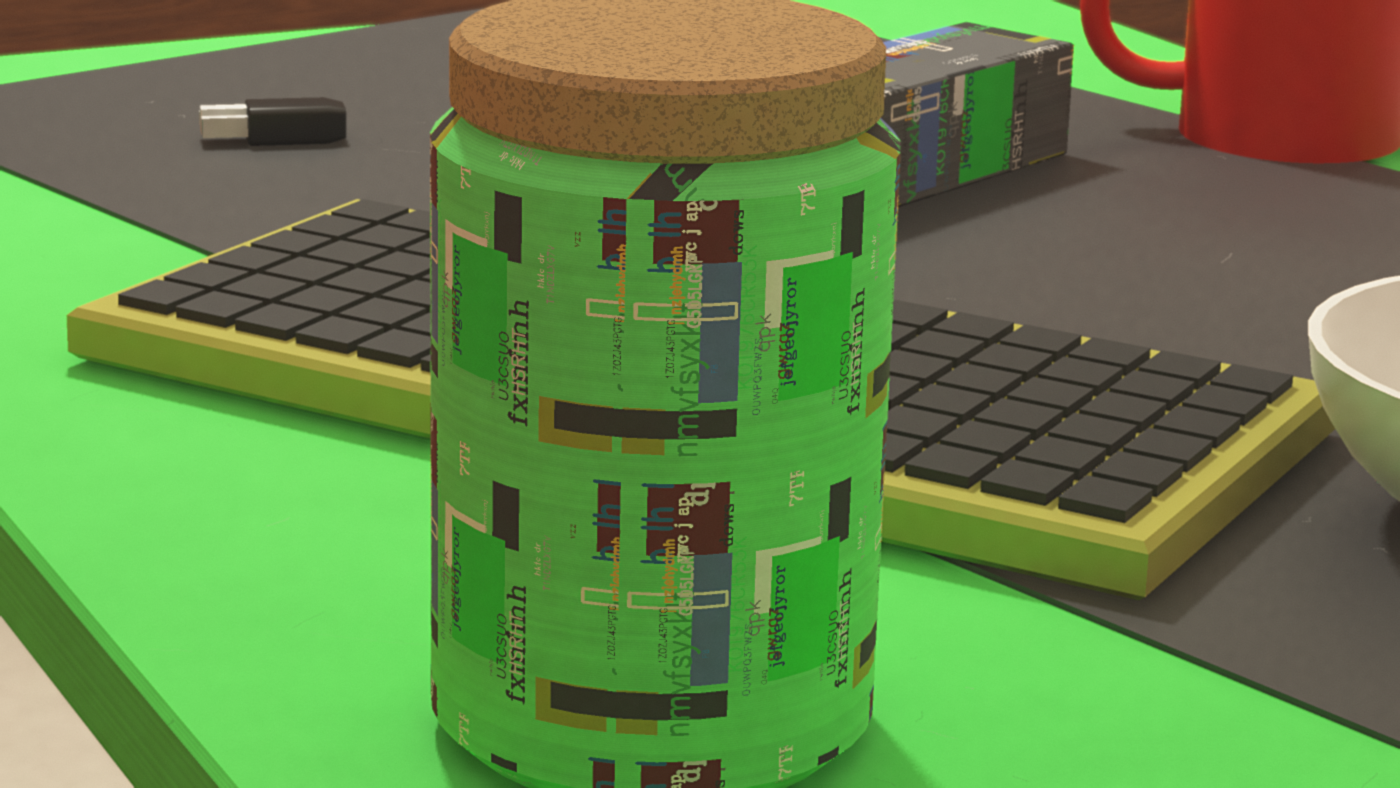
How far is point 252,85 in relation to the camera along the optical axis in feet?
3.640

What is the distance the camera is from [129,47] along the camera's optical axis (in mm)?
1166

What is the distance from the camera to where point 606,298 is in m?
0.553

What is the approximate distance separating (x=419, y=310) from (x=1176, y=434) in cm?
20.2

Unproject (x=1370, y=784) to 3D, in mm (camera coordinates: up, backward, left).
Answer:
(-76, -610, -130)

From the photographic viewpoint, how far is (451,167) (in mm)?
568

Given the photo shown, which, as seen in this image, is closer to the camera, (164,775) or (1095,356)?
(164,775)

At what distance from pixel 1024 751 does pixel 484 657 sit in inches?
4.35

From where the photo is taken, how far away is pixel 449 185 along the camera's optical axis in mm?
570

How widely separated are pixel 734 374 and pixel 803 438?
0.020 meters

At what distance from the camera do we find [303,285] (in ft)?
2.734

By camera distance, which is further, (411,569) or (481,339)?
(411,569)

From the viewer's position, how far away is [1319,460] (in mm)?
777

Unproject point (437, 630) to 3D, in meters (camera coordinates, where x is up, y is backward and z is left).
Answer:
(-0.046, -0.606, 0.051)

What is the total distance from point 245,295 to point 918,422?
0.629ft

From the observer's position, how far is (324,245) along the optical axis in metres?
0.872

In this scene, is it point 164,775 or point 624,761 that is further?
point 164,775

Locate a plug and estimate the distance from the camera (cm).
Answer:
(277,121), 102.8 cm
